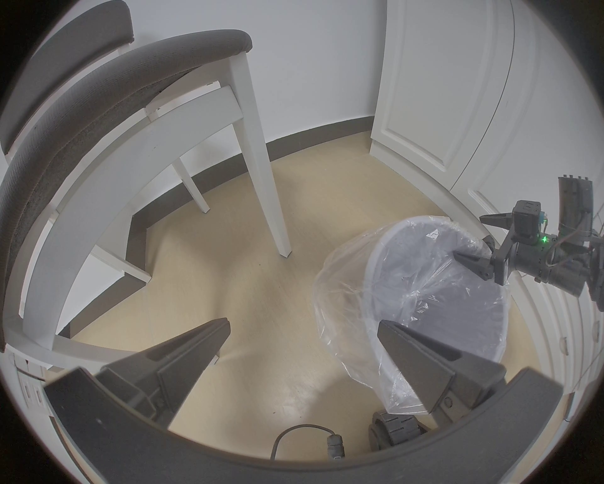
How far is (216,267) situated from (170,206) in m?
0.392

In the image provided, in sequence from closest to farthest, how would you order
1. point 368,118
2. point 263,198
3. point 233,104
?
1. point 233,104
2. point 263,198
3. point 368,118

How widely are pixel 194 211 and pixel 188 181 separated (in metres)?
0.165

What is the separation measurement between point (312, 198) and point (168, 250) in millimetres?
551

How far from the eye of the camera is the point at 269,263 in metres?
0.438

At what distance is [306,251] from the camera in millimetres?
450

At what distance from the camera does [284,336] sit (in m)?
0.342

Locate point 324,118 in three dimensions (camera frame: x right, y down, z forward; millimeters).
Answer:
(105, -585, 645)

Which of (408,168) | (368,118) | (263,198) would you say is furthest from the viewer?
(368,118)

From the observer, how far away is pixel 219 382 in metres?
0.285

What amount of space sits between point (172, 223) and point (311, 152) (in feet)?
2.266

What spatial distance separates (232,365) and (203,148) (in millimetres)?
689

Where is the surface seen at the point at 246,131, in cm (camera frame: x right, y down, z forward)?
(-6.5, -12.9, 16.1)

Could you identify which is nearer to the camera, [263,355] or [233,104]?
[233,104]

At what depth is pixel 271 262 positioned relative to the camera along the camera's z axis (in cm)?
43.9

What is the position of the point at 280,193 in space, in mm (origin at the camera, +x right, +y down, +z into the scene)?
(-80, -179, 578)

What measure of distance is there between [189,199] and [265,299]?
1.780ft

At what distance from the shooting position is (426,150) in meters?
0.431

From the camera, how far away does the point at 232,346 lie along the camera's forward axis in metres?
0.331

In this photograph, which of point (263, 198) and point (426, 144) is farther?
point (426, 144)

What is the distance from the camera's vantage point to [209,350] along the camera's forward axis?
7.0cm

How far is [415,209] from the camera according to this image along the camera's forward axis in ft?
1.665

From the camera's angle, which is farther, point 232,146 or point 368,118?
point 368,118
